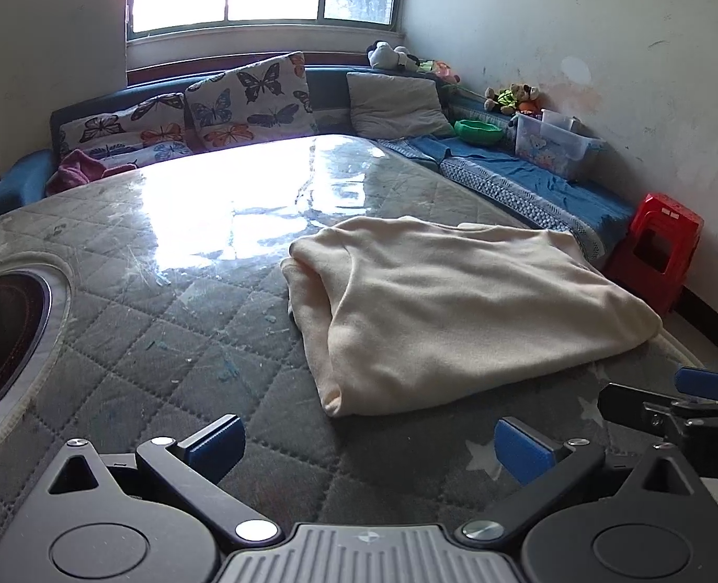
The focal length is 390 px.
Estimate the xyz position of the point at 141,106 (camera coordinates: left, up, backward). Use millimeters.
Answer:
(972, 853, -1414)

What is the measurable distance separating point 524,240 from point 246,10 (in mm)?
2777

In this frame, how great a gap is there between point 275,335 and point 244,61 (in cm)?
235.7

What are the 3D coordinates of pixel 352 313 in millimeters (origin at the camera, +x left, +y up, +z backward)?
(4, -12, -220)

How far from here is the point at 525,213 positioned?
1.399m

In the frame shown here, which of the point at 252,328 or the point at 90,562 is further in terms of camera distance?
the point at 252,328

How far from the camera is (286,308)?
26.4cm

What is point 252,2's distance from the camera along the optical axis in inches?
82.18

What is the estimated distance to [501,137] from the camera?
1949 millimetres

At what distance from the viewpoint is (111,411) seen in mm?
181

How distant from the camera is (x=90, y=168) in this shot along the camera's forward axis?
1.203 metres

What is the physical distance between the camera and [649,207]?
1.270 metres

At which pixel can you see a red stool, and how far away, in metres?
(656, 245), 1.363 metres

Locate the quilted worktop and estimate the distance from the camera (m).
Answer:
(159, 333), 0.234 m

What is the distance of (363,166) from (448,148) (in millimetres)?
1361

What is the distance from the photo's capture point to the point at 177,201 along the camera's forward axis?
0.416 m

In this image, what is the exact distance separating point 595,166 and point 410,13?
1.904 m

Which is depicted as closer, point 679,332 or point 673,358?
point 673,358

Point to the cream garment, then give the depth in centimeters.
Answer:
[462, 313], 24.0 centimeters

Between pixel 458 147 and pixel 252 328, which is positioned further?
pixel 458 147
